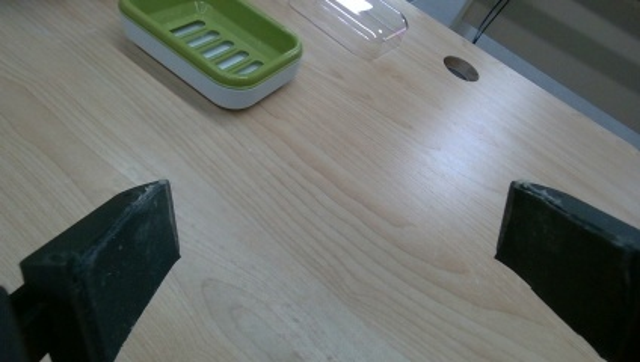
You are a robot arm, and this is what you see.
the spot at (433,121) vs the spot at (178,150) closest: The spot at (178,150).
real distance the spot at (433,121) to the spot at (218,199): 22.4 centimetres.
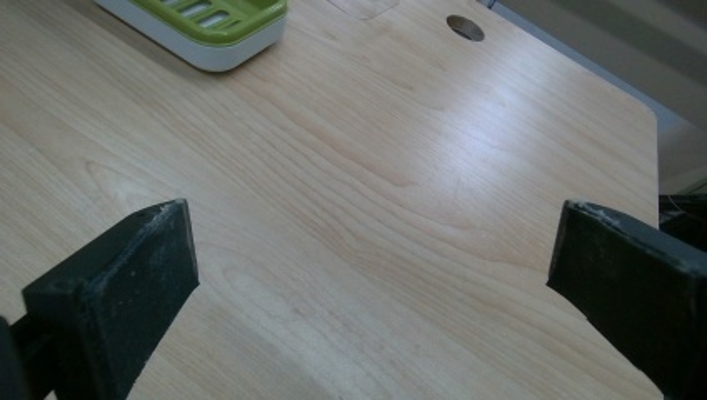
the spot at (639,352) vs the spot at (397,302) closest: The spot at (639,352).
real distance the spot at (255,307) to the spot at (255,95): 15.2 centimetres.
